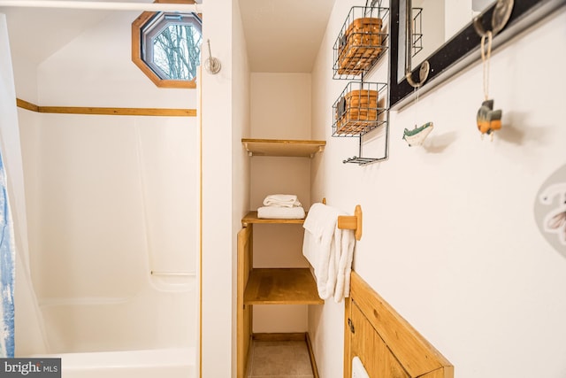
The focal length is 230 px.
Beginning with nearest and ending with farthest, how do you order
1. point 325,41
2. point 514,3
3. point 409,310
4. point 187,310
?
1. point 514,3
2. point 409,310
3. point 325,41
4. point 187,310

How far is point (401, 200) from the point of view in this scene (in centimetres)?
59

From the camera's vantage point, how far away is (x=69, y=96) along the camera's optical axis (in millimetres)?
1758

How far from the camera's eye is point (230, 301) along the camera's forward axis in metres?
1.12

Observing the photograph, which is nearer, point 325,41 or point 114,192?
point 325,41

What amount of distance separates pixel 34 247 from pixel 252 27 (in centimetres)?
224

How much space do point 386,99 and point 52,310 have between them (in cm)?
257

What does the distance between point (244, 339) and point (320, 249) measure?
866mm

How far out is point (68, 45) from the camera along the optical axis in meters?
1.75

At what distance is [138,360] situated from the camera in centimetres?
111

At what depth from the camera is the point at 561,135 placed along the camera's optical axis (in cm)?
27

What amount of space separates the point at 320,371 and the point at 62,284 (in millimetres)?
1989

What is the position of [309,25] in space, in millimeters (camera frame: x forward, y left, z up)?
(1377, -159, 965)

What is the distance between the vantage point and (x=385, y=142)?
2.27 ft

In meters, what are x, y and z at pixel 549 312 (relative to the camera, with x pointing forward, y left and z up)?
(0.27, -0.31, -0.14)

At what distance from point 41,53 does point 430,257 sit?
8.69 ft

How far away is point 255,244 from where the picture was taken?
6.21 ft

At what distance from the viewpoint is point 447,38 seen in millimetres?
423

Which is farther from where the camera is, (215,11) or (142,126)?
(142,126)

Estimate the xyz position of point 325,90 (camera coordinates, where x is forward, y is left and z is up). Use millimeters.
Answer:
(1415, -255, 595)

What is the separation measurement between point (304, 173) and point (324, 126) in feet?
1.83

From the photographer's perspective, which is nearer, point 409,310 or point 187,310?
point 409,310

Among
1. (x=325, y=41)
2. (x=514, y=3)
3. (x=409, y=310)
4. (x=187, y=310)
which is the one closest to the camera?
(x=514, y=3)
